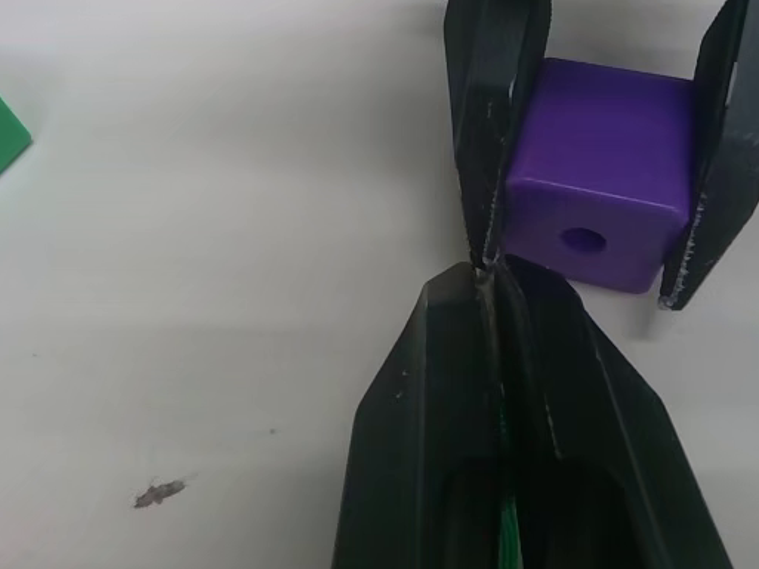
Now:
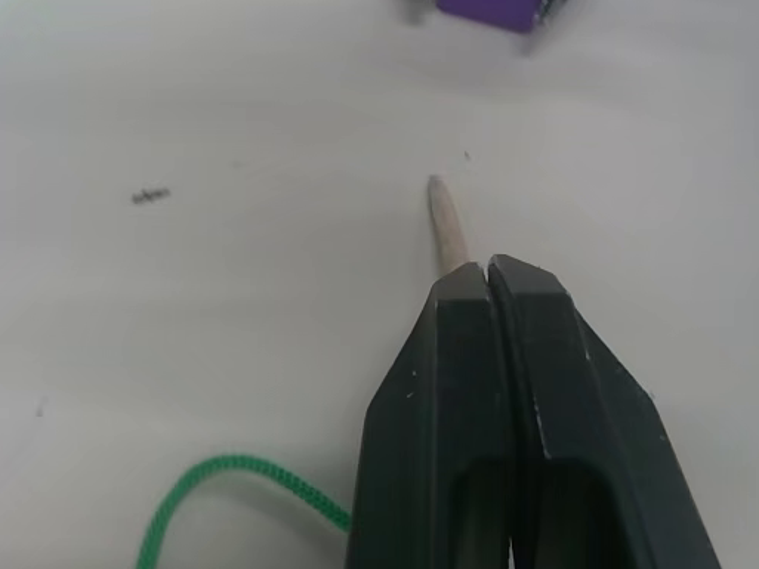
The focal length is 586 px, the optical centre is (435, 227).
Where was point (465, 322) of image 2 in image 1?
on the gripper
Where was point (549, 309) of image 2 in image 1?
on the gripper
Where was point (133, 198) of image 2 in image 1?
[131, 507]
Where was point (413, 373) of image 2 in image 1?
on the gripper
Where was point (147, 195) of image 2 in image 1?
[148, 501]
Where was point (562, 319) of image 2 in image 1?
on the gripper
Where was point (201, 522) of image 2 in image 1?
out of view
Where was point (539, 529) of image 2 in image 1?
on the gripper
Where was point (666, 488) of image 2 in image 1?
on the gripper
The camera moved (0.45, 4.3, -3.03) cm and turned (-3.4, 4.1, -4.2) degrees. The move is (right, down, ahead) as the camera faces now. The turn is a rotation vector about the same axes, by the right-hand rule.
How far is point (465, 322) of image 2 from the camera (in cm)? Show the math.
In image 1: it moves with the camera, so can't triangulate
Estimated depth: about 7.3 cm
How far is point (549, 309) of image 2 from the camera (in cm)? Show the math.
In image 1: it moves with the camera, so can't triangulate
Estimated depth: about 7.2 cm
